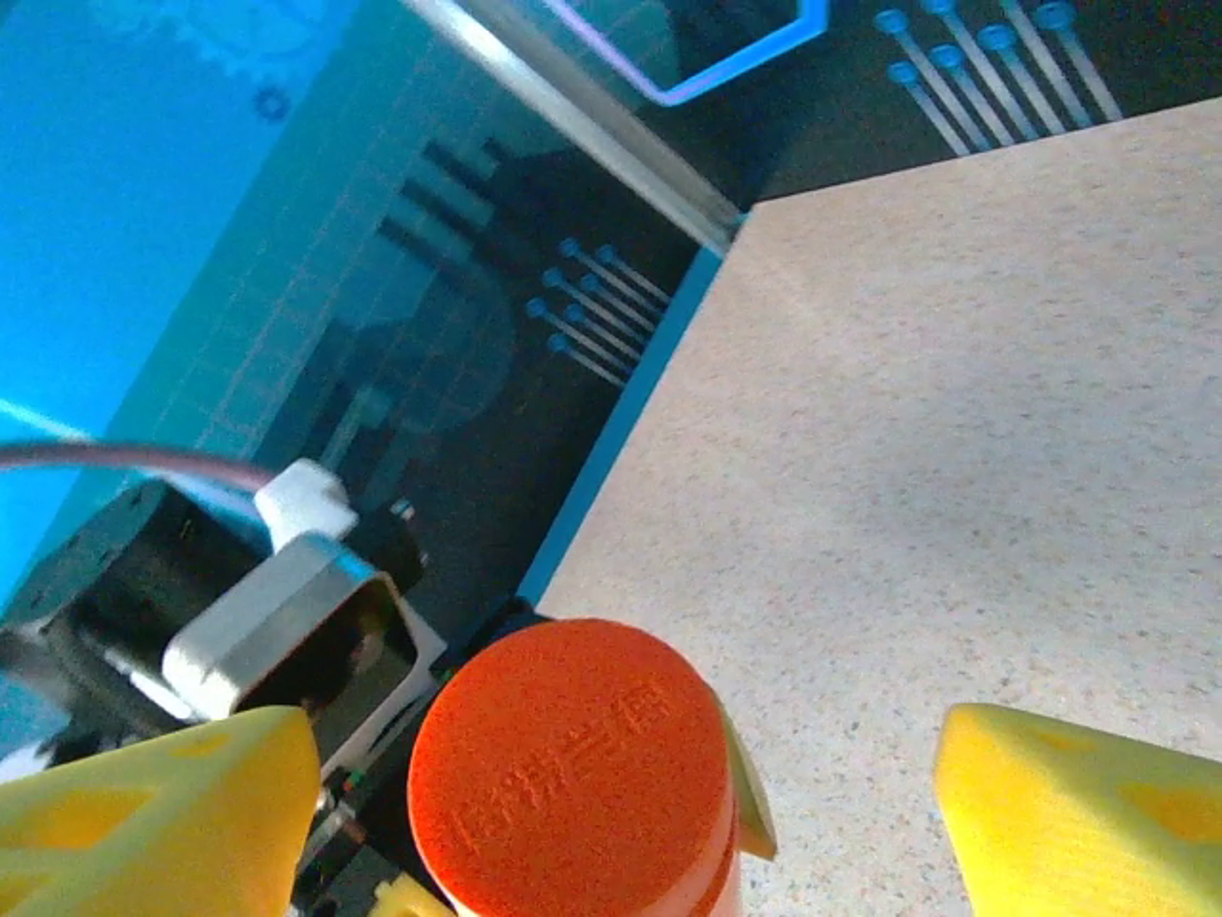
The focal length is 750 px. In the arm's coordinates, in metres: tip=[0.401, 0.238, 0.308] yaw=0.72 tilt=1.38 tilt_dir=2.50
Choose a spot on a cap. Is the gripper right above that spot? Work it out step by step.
Cap: pixel (573, 765)
Going straight down, the gripper lands at: (741, 795)
Gap right in the picture ≈ -0.017 m
Gap up in the picture ≈ 0.006 m
Picture right, in the arm's axes = (cos(yaw), sin(yaw)) = (cos(0.72), sin(0.72)) = (0.752, 0.659)
Picture up, in the arm's axes = (-sin(yaw), cos(yaw)) = (-0.659, 0.752)
Move = gap right × picture right + gap up × picture up = -0.017 × (0.752, 0.659) + 0.006 × (-0.659, 0.752) = (-0.017, -0.007) m
Target = tip + move = (0.401, 0.238) + (-0.017, -0.007) = (0.384, 0.231) m
Distance to move = √((-0.017)² + (-0.007)²) = 0.018 m
Lined up (within 0.02 m)? 0.018 < 0.02, so yes
